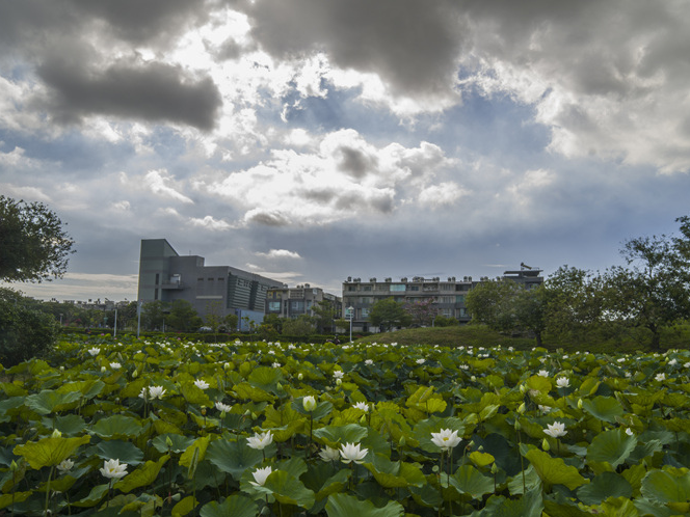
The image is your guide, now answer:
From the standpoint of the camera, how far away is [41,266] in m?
21.9

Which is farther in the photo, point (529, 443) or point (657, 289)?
point (657, 289)

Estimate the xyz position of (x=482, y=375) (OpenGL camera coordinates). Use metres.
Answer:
(1.15, -0.98, -3.78)

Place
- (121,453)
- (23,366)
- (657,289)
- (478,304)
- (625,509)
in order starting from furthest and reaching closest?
1. (478,304)
2. (657,289)
3. (23,366)
4. (121,453)
5. (625,509)

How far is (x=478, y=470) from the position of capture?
1510mm

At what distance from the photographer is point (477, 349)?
21.0ft

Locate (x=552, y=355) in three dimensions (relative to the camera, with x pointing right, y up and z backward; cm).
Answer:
(265, -125, -579)

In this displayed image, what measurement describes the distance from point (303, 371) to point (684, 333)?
28.6 m

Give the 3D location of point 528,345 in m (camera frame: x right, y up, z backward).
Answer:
(12.07, -5.78, -29.88)

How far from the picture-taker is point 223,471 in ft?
5.29

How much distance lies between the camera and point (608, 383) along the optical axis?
10.6 feet

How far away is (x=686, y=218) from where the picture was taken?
32.8m

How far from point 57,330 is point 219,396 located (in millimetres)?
14203

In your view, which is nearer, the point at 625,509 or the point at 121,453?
the point at 625,509

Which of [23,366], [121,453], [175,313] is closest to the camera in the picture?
[121,453]

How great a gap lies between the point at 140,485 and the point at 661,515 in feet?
4.74

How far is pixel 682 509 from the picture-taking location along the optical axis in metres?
1.04

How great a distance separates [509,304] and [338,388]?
100ft

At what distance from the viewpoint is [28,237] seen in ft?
67.5

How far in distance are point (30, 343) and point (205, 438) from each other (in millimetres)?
13928

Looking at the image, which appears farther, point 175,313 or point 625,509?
point 175,313

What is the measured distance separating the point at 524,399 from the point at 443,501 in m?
1.41

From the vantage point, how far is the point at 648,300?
912 inches
